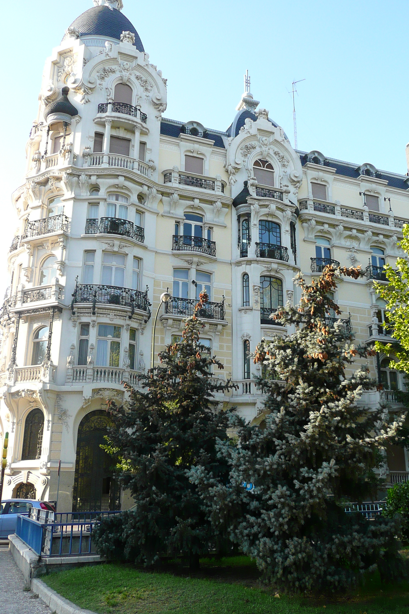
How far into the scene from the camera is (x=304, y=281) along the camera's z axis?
12.7 metres

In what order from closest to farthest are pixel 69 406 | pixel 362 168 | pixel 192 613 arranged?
pixel 192 613, pixel 69 406, pixel 362 168

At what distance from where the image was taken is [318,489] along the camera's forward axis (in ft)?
31.7

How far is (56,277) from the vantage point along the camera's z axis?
2583 cm

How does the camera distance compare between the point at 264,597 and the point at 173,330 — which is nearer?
the point at 264,597

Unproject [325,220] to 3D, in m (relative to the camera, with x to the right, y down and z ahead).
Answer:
(7.48, -5.33, 33.20)

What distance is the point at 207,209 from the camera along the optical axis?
100 ft

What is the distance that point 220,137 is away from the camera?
110 ft

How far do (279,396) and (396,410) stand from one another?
2087 centimetres

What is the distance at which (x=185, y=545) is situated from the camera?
1170 centimetres

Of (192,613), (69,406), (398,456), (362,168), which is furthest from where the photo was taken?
(362,168)

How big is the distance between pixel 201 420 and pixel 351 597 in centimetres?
537

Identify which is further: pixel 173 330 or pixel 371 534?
pixel 173 330

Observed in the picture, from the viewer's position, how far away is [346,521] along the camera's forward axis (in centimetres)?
1061

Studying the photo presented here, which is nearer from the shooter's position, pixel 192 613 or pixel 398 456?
pixel 192 613

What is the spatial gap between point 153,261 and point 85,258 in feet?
11.8

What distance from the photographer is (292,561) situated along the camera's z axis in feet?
30.2

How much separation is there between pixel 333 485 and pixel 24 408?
18.5 m

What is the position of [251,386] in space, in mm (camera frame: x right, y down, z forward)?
(2389, 4029, 27421)

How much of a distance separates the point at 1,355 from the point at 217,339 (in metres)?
11.5

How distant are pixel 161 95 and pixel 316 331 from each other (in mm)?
23811

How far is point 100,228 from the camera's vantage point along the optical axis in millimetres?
26725

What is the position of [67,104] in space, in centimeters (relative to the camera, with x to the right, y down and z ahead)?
(-723, -1073, 2855)
